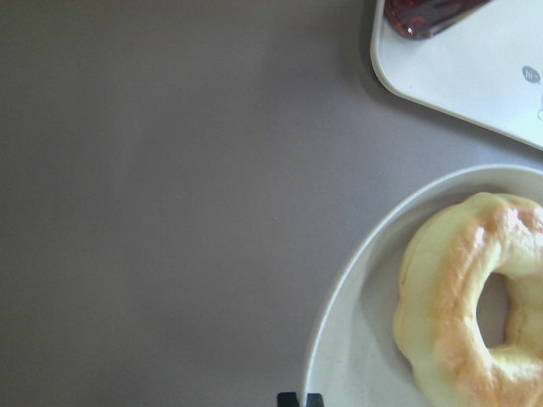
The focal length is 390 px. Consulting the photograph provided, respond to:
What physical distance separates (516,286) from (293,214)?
14.2cm

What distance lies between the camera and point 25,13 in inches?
8.67

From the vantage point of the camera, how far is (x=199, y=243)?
0.835 ft

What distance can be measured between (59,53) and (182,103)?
0.074 metres

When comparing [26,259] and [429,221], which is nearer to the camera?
[429,221]

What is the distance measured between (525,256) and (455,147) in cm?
19.7

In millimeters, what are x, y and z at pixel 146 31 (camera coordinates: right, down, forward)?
(-79, -109, 247)

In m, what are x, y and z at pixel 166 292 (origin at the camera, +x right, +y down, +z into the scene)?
(-0.065, 0.054, 0.245)

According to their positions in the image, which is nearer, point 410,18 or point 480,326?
point 480,326

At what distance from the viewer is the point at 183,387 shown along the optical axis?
0.808ft

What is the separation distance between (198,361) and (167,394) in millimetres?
26

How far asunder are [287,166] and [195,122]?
71mm

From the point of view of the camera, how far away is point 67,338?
22.1 cm

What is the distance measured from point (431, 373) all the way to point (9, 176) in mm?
233

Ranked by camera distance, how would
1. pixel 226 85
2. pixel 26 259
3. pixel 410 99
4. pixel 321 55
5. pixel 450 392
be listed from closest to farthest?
pixel 450 392 < pixel 26 259 < pixel 226 85 < pixel 321 55 < pixel 410 99

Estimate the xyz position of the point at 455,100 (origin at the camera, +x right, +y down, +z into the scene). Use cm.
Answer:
(16.4, -9.4, 35.3)

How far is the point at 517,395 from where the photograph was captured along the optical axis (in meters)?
0.171

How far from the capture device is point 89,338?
0.226m

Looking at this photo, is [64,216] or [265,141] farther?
[265,141]

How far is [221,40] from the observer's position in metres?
0.268

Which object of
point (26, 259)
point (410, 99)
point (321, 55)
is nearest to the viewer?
point (26, 259)

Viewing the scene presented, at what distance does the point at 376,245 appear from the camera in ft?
0.590

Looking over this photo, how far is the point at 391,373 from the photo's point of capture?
0.590ft
